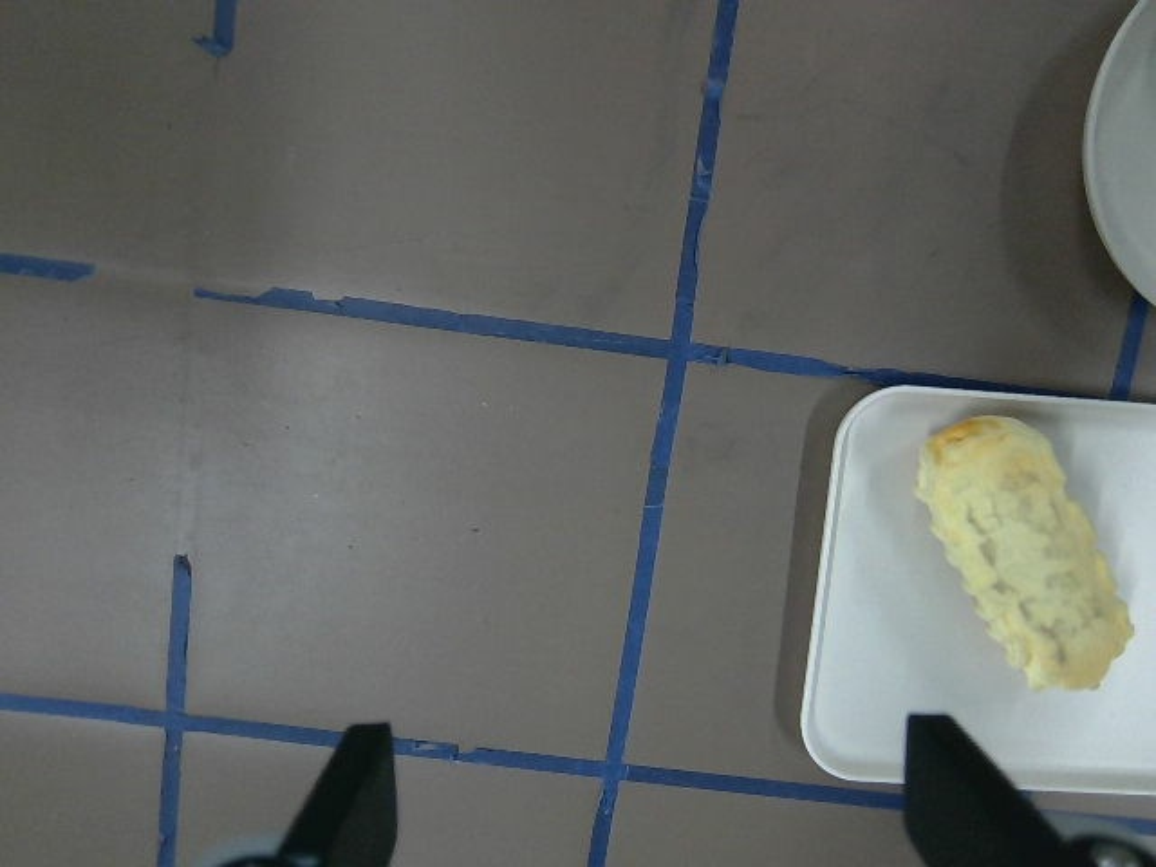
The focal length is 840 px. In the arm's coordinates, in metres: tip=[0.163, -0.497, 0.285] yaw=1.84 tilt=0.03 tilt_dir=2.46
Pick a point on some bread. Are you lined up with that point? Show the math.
Bread: pixel (1008, 524)
Going straight down, the gripper lands at: (594, 490)
Gap right in the picture: about 0.201 m
Gap up in the picture: about -0.015 m
Picture right, in the arm's axes = (cos(yaw), sin(yaw)) = (cos(1.84), sin(1.84)) = (-0.266, 0.964)
Picture up, in the arm's axes = (-sin(yaw), cos(yaw)) = (-0.964, -0.266)
Move = gap right * picture right + gap up * picture up = 0.201 * (-0.266, 0.964) + (-0.015) * (-0.964, -0.266) = (-0.039, 0.198) m
Goal = tip + move = (0.163, -0.497) + (-0.039, 0.198) = (0.124, -0.299) m
Length of the move = sqrt((-0.039)^2 + 0.198^2) = 0.202 m
Lined up (within 0.02 m)? 0.202 >= 0.02, so no
